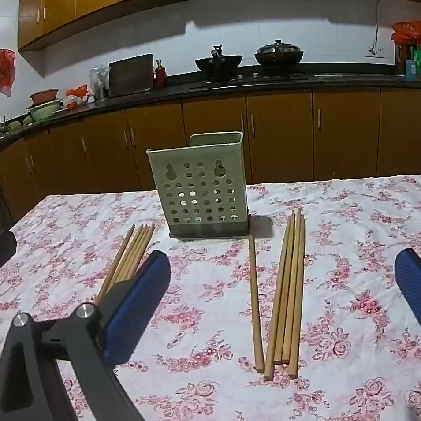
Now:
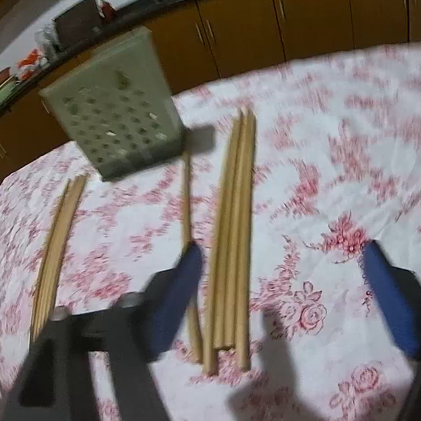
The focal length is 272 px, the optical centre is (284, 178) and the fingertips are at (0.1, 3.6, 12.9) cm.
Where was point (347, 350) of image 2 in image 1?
[362, 369]
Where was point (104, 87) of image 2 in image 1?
[203, 169]
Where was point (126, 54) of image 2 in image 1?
[228, 150]
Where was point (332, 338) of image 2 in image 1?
[353, 361]
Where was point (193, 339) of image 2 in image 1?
[258, 356]
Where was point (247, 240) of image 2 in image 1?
[300, 300]
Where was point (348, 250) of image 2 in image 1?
[367, 311]
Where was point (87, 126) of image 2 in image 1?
[177, 192]
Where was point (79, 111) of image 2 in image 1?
[175, 179]
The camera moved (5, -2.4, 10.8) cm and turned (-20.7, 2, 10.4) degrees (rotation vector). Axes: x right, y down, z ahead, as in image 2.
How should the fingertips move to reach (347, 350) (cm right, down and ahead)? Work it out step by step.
Same point in image 1: (362, 369)
Lens distortion: too large to triangulate
Estimated depth ≈ 13.5 cm
Right of the camera ≈ 3.8 cm
Down from the camera ≈ 10.3 cm
From the fingertips = (right, down, depth) - fingertips = (3.8, 10.3, 13.5) - (0.1, 3.6, 12.9) = (3.7, 6.7, 0.6) cm
Is that point where the fingertips would close? no
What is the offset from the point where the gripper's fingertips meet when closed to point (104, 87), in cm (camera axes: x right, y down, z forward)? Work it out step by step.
Same point in image 1: (203, 169)
Lens distortion: too large to triangulate
Estimated depth ≈ 21.9 cm
Right of the camera ≈ -18.2 cm
Down from the camera ≈ -9.1 cm
From the fingertips = (right, down, depth) - fingertips = (-18.2, -9.1, 21.9) - (0.1, 3.6, 12.9) = (-18.3, -12.7, 9.0) cm
Is that point where the fingertips would close? no
